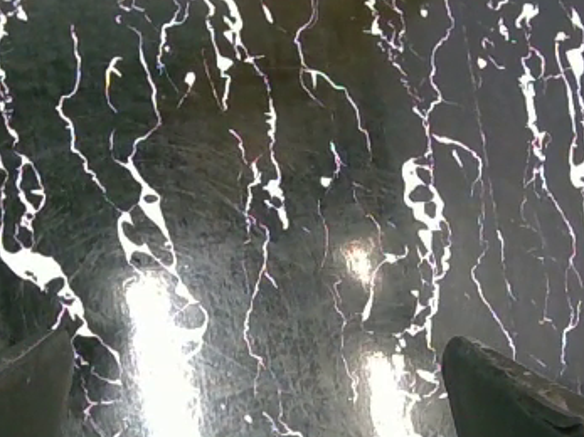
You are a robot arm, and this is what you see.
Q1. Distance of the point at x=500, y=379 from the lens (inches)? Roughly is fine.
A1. Around 5 inches

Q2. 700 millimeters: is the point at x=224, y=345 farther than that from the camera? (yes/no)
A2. No

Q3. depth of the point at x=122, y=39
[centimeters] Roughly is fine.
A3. Around 33 centimeters

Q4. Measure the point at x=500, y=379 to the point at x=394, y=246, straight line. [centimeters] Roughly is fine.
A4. Around 26 centimeters

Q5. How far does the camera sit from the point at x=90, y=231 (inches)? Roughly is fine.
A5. Around 12 inches

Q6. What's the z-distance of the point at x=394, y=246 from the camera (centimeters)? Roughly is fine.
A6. Around 38 centimeters

